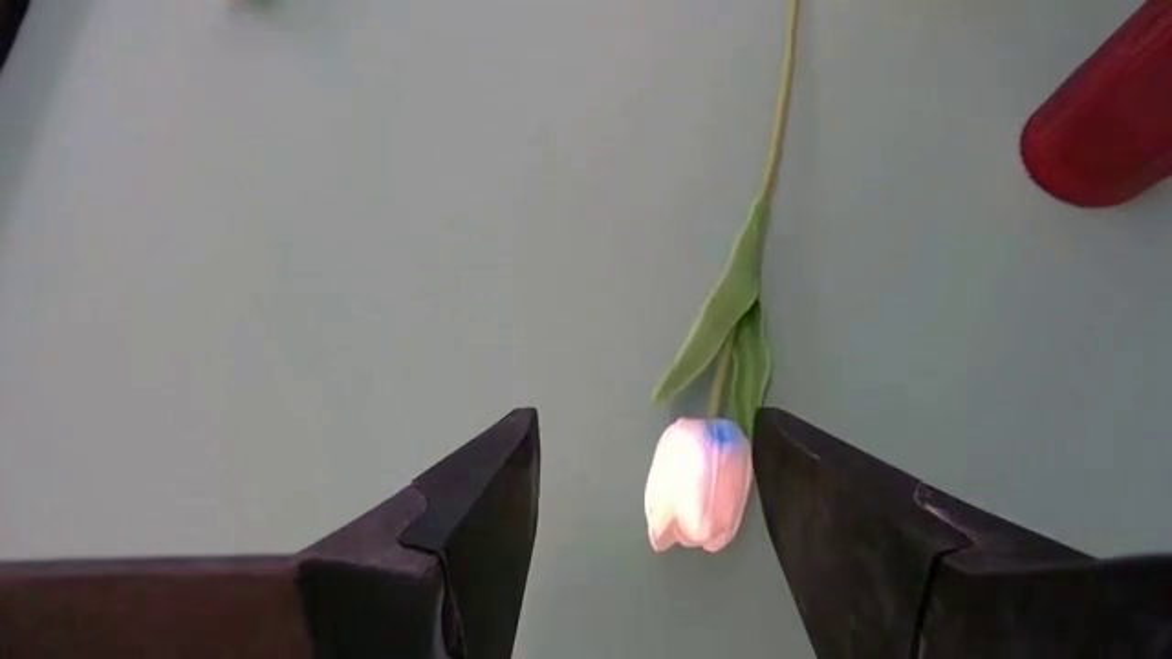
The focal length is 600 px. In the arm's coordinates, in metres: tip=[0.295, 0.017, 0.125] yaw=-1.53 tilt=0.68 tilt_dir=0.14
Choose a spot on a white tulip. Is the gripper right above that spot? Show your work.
White tulip: pixel (698, 484)
Spot straight below the gripper: (647, 484)
Error right in the picture ≈ 0.017 m
Error up in the picture ≈ -0.001 m
Picture right, in the arm's axes = (cos(yaw), sin(yaw)) = (cos(-1.53), sin(-1.53)) = (0.041, -0.999)
Picture up, in the arm's axes = (-sin(yaw), cos(yaw)) = (0.999, 0.041)
Move = error right × picture right + error up × picture up = 0.017 × (0.041, -0.999) + (-0.001) × (0.999, 0.041) = (0.000, -0.017) m
New position = tip + move = (0.295, 0.017) + (0.000, -0.017) = (0.295, 0.000) m
Length of the move = √(0.000² + (-0.017)²) = 0.017 m
Lined up (within 0.02 m)? 0.017 < 0.02, so yes
